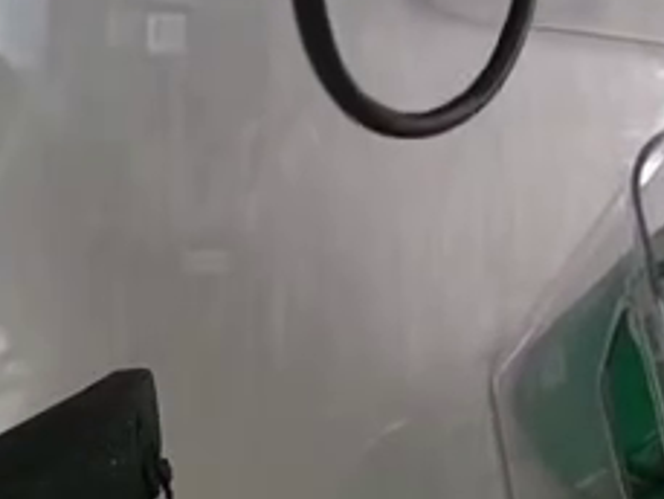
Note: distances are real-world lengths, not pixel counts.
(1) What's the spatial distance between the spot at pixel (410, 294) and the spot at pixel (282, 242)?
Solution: approximately 4.7 cm
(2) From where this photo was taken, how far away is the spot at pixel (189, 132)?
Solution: approximately 33.4 cm
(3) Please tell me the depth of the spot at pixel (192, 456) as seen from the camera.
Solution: approximately 27.7 cm
